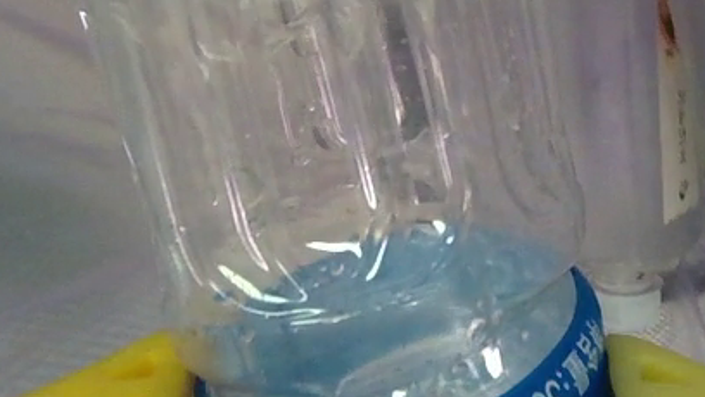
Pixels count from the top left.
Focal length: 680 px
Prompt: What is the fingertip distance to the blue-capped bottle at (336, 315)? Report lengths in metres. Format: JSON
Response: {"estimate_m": 0.022}

